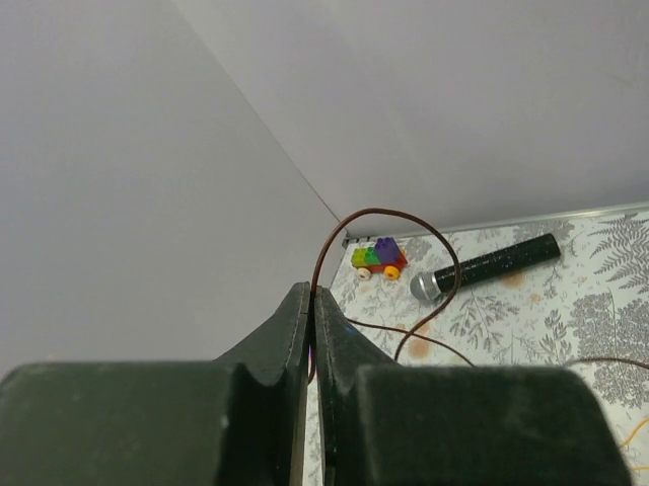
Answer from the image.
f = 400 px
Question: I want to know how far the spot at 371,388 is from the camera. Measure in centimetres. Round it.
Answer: 3 centimetres, roughly.

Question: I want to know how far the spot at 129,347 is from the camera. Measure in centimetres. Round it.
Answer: 53 centimetres, roughly.

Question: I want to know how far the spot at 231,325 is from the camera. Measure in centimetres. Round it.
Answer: 67 centimetres, roughly.

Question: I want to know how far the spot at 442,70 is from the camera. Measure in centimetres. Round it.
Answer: 57 centimetres, roughly.

